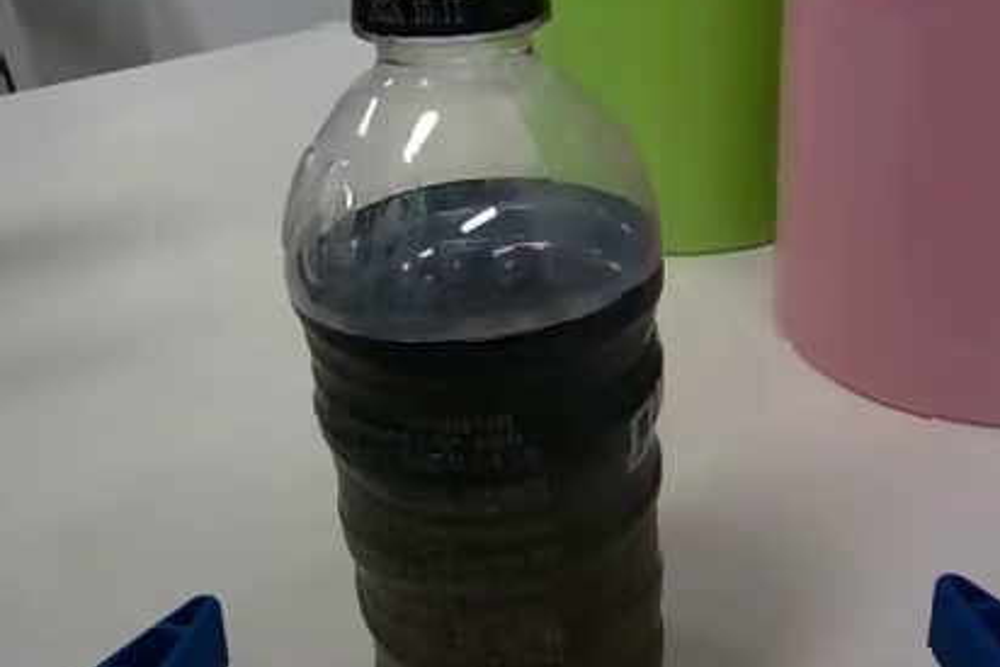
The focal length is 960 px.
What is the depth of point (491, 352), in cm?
15.1
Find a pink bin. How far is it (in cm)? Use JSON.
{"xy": [972, 134], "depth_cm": 27.3}
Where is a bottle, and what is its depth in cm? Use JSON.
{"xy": [474, 284], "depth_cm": 14.9}
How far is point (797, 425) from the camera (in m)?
0.328
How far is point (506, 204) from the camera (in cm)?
15.0
